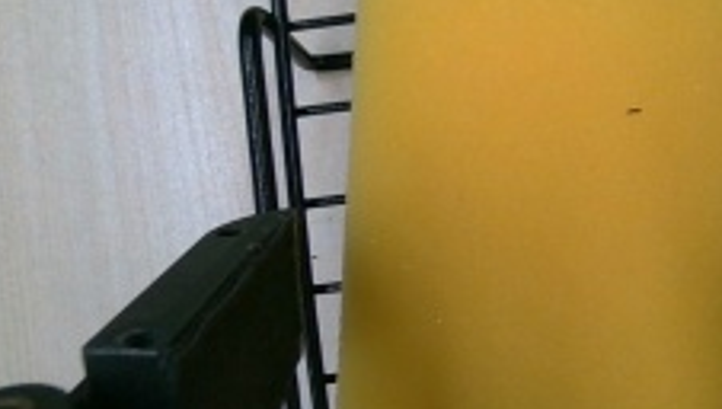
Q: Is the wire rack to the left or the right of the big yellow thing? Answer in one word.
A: Left
Q: Which is at less depth: point <487, 75> or point <250, 202>?
A: Going with point <487, 75>.
Q: Distance from camera: which is greater, point <586, 349> or point <145, 196>?
A: My answer is point <145, 196>.
Q: Could you estimate how far the point at pixel <573, 247> is from the camera?
A: 3.8 in from the camera.
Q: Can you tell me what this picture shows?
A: It is a close-up of a large, flat yellow-orange object beside a black wire rack on a pale wood-grain surface, with a dark gripper part at the lower left.
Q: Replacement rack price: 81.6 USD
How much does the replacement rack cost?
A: The replacement rack costs 81.6 USD.
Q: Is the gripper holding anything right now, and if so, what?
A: The gripper isn't visibly holding anything.
Q: For point <225, 46> and point <368, 186>, whose distance to the camera is larger?
A: Looks like point <225, 46>.
